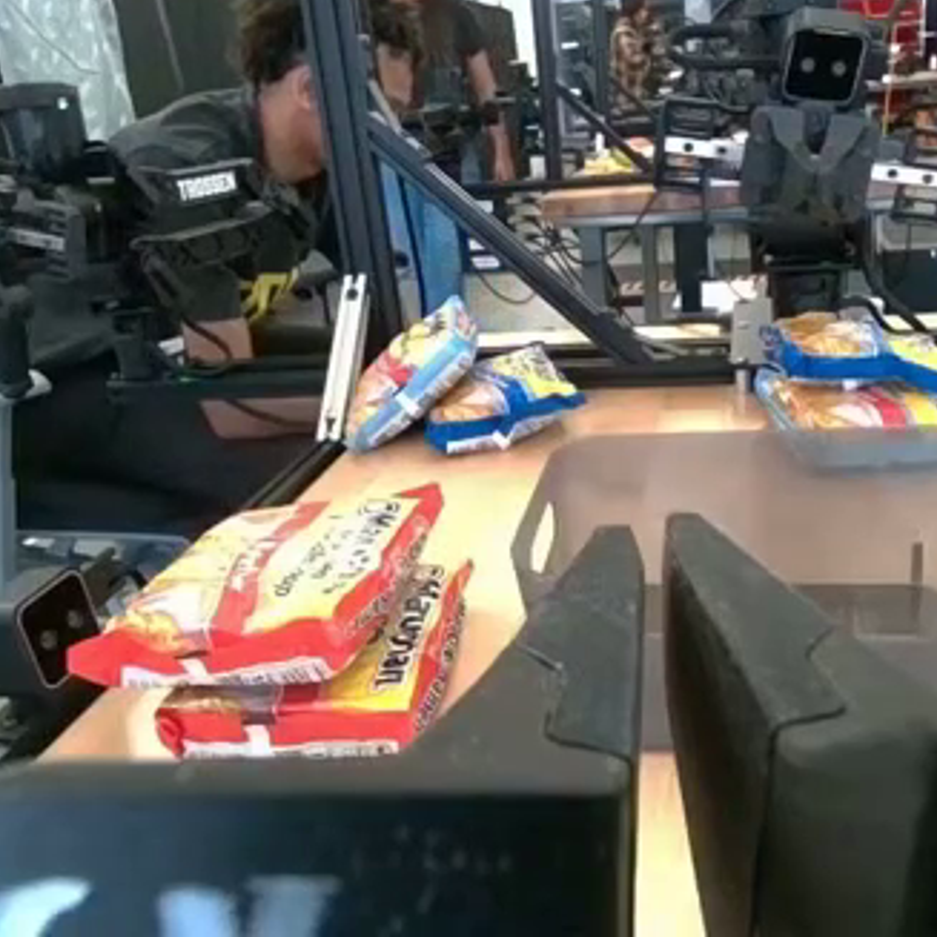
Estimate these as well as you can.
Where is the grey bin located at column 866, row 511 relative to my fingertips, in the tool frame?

Right by 14.3 centimetres, then down by 13.8 centimetres, then forward by 30.6 centimetres

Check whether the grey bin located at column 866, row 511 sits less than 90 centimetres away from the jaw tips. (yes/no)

Yes

